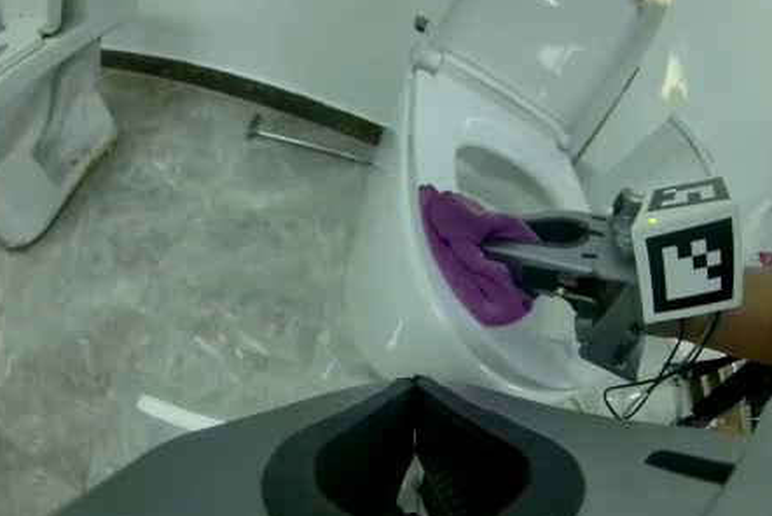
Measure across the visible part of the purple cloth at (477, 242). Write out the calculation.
Physical size ≈ 7.3 cm
Edges: (456, 294), (489, 213)
Size in the image = √((489 - 456)² + (294 - 213)²) = 87 px
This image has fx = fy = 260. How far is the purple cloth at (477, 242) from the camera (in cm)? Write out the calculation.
Distance = focal length × physical size / size in the image = 260 × 7.3 / 87 = 21.8 cm
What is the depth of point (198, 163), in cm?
65.8
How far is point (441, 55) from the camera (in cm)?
42.6
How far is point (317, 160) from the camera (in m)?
0.856
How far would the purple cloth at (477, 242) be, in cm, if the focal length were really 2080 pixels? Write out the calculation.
Distance = focal length × physical size / size in the image = 2080 × 7.3 / 87 = 174.5 cm
